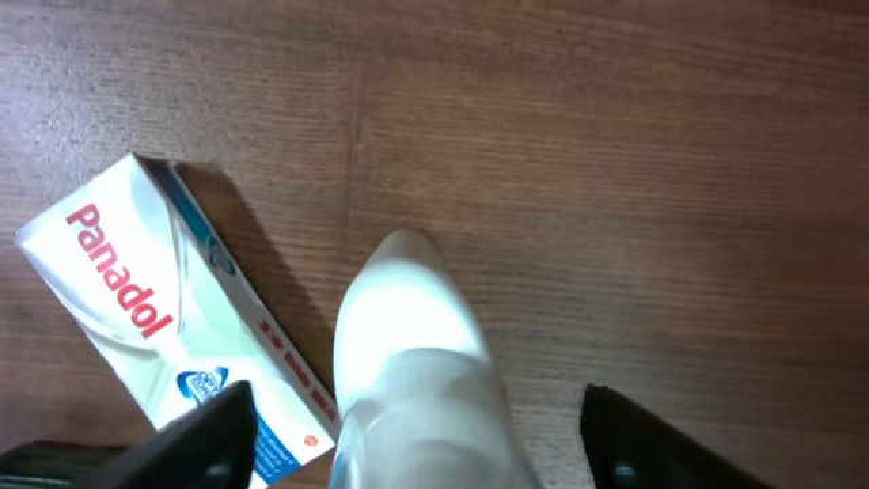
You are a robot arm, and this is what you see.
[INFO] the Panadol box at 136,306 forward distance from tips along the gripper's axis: 4.8cm
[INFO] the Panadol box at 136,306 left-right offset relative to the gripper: left 9.6cm
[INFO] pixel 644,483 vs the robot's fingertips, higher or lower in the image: lower
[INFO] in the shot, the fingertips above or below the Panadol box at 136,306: below
